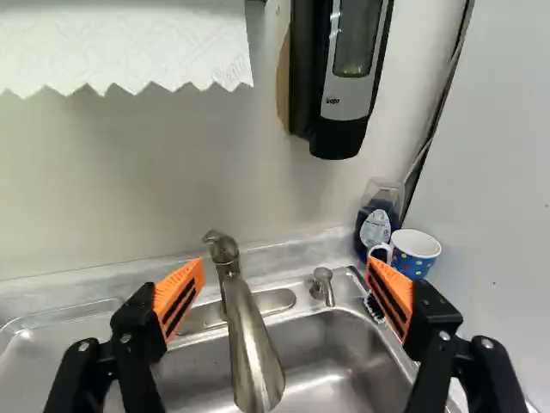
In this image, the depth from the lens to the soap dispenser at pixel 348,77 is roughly 27 cm.
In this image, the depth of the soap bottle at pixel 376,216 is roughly 45 cm.
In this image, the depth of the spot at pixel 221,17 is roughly 14 cm.
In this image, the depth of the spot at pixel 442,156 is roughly 38 cm.
